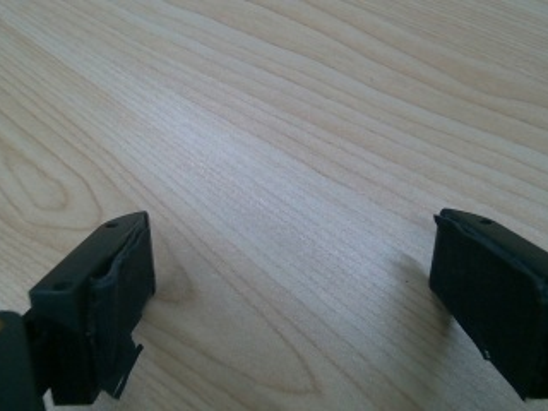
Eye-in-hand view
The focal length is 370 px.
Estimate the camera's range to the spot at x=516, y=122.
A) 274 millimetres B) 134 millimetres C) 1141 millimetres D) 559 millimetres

B) 134 millimetres

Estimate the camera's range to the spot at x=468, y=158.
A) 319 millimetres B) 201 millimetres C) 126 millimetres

C) 126 millimetres

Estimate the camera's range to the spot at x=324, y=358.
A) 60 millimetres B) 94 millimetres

B) 94 millimetres

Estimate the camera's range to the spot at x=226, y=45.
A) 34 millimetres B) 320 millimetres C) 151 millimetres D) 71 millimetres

C) 151 millimetres

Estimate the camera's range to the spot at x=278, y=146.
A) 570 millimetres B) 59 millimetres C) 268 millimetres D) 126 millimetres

D) 126 millimetres

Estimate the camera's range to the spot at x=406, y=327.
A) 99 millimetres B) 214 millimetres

A) 99 millimetres

